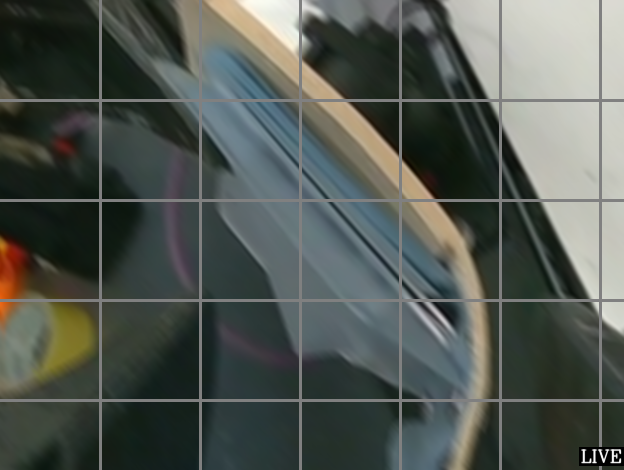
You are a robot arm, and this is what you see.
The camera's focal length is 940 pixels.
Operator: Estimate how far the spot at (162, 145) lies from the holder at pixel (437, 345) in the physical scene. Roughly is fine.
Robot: 76 cm
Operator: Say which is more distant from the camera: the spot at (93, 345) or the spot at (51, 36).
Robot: the spot at (93, 345)
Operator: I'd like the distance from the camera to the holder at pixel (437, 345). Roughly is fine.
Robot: 13 cm
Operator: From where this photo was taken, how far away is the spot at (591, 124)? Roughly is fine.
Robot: 59 cm
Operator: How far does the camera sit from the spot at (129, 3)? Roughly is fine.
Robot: 17 cm
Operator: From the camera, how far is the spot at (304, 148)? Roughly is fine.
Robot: 14 cm
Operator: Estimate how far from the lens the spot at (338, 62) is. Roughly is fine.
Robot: 56 cm
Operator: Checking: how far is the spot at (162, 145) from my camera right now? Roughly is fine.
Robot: 87 cm
